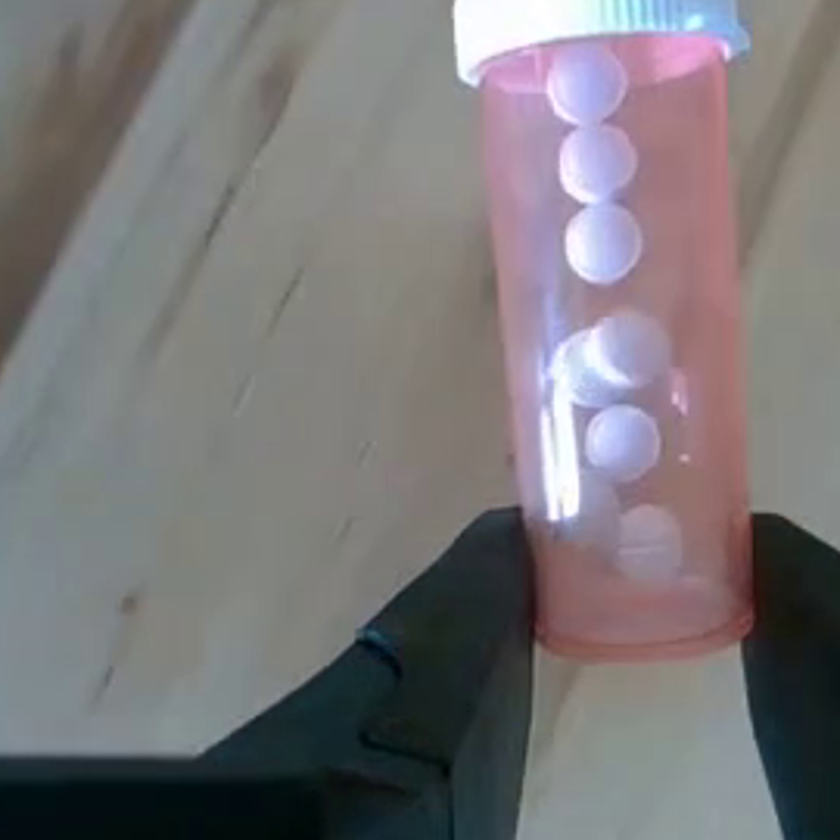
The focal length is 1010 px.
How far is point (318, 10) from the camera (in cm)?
15.3
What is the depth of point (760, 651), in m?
0.093
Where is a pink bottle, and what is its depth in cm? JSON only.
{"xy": [598, 32], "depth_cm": 8.9}
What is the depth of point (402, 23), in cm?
15.5
